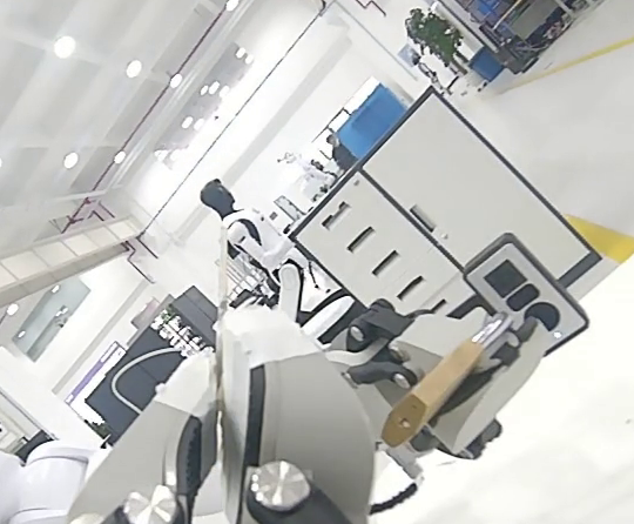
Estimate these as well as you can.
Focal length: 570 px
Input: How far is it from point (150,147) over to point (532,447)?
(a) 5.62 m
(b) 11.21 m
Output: a
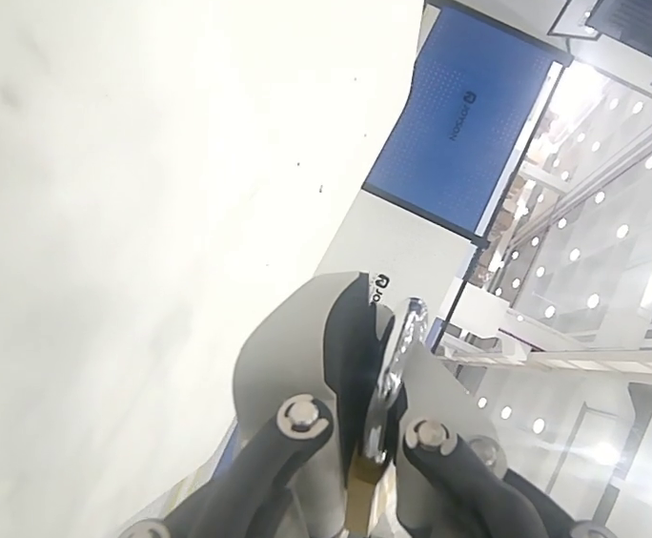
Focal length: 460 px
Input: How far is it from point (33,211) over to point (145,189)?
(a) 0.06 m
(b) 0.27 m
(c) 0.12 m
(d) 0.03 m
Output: a
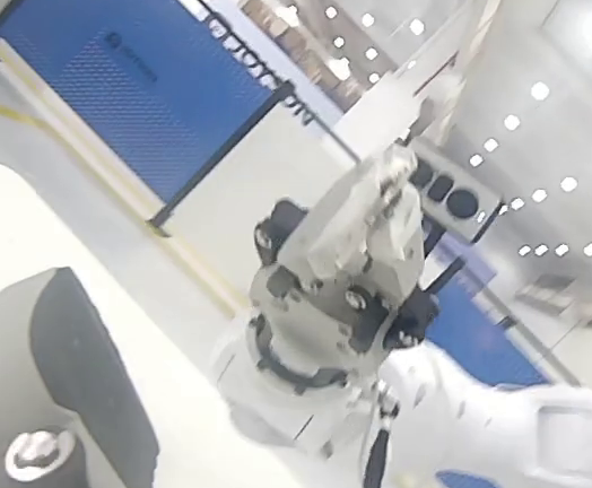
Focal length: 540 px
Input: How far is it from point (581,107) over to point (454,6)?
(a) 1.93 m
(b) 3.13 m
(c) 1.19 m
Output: a
